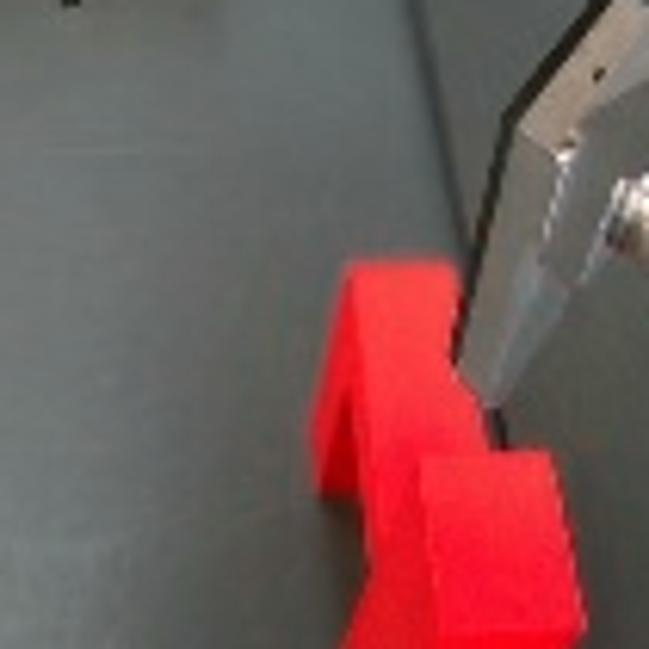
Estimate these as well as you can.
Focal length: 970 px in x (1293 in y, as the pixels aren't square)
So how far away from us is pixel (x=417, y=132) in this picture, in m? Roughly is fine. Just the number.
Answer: 0.39
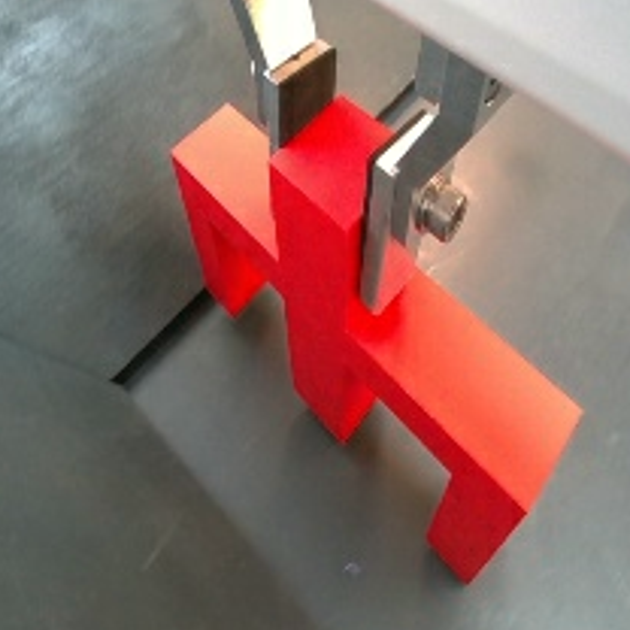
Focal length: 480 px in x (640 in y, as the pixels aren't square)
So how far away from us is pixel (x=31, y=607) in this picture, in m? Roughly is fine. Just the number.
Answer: 0.12
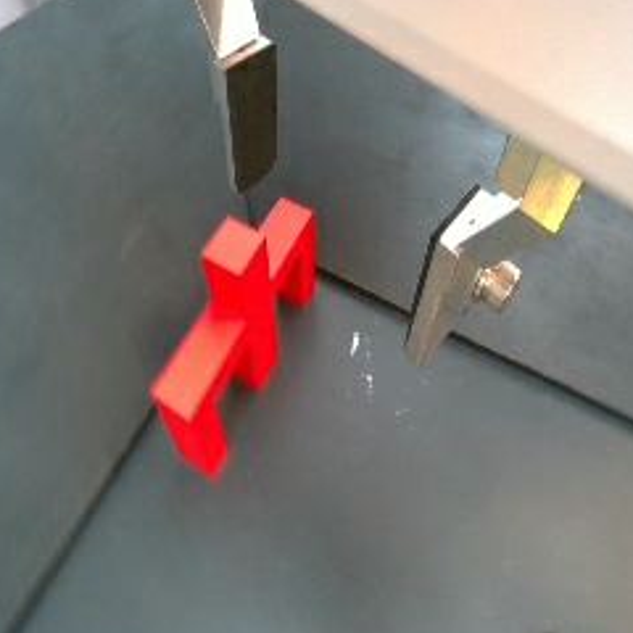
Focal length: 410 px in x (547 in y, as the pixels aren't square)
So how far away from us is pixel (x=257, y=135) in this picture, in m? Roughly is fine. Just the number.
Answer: 0.17
